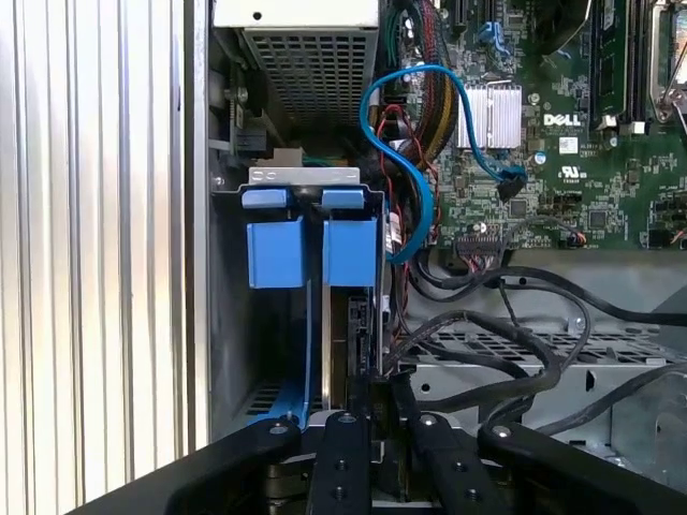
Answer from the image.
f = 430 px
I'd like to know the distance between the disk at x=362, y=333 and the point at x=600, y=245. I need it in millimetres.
227 millimetres
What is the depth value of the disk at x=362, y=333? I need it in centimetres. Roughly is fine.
18 centimetres
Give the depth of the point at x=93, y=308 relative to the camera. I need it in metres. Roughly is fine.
0.32 metres
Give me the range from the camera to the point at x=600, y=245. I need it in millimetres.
307 millimetres
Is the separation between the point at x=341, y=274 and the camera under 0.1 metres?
no
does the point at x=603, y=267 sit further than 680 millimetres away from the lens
no
